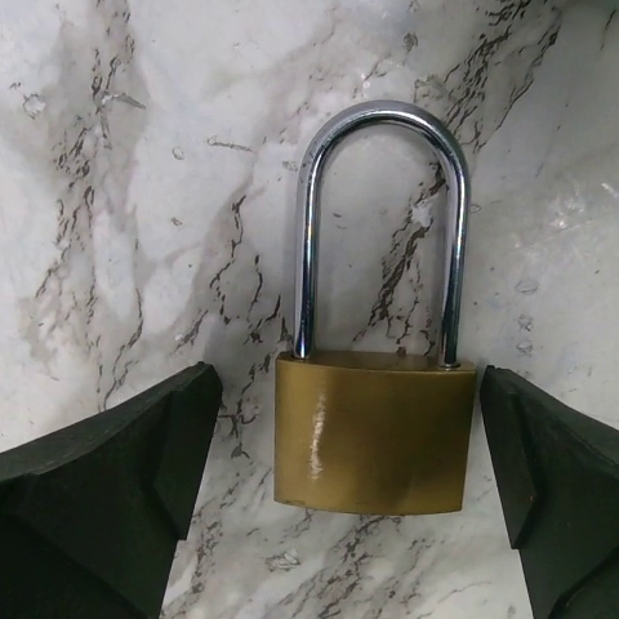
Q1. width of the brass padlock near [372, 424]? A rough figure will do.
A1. About 5cm across.

